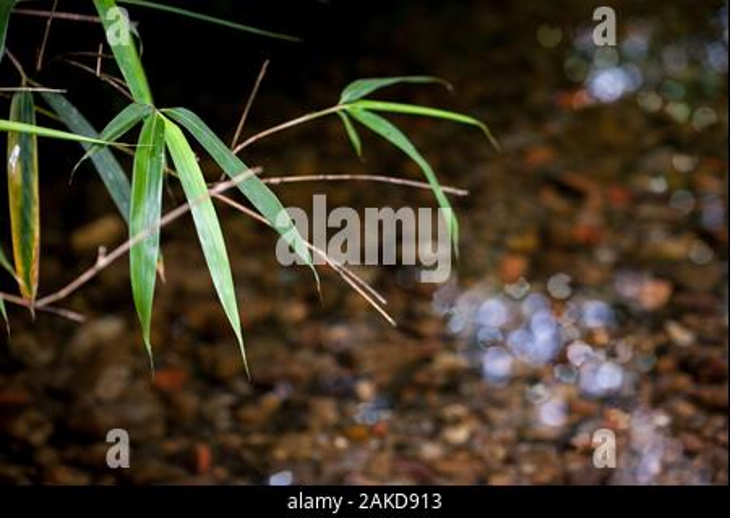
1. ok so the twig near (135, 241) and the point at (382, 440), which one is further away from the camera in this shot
The point at (382, 440)
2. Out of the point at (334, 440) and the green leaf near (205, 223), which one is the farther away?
The point at (334, 440)
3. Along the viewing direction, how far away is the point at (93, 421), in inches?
Approx. 36.6 in
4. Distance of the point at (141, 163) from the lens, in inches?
Approx. 24.3 in
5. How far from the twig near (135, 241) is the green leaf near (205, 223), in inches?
Approx. 1.4 in
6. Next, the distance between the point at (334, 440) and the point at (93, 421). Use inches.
Approx. 6.9 in
